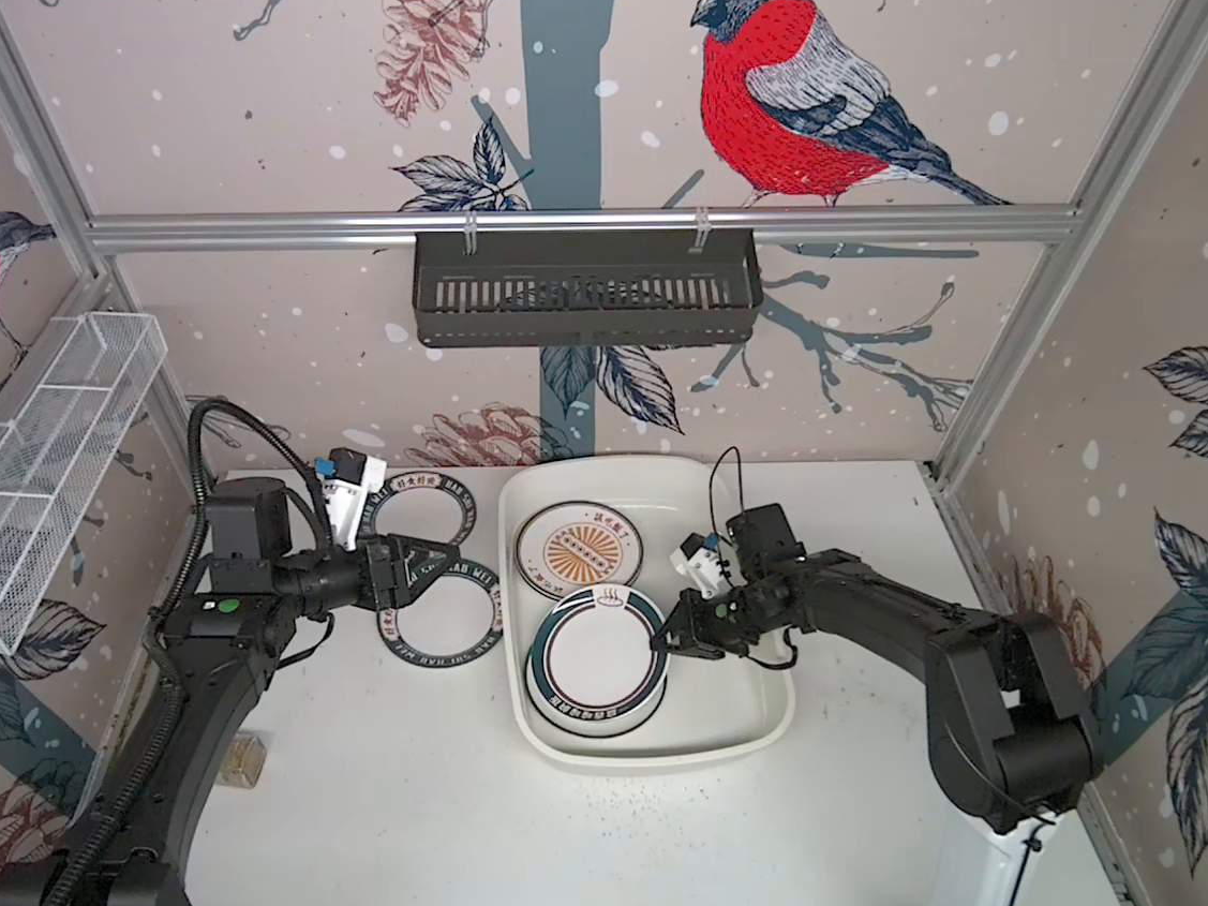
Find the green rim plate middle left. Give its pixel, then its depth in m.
(453, 623), 1.089 m
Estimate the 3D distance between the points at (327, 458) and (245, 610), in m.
0.180
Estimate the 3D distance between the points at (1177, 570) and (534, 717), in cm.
70.5
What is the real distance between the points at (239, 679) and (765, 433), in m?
0.928
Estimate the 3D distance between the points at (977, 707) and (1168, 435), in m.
0.499
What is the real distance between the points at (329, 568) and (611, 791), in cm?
43.9
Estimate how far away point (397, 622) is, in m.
1.051
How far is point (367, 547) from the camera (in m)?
0.682
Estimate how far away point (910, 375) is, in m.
1.148
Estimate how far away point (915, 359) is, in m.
1.115
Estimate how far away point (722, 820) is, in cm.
88.6
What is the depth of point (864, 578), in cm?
67.4
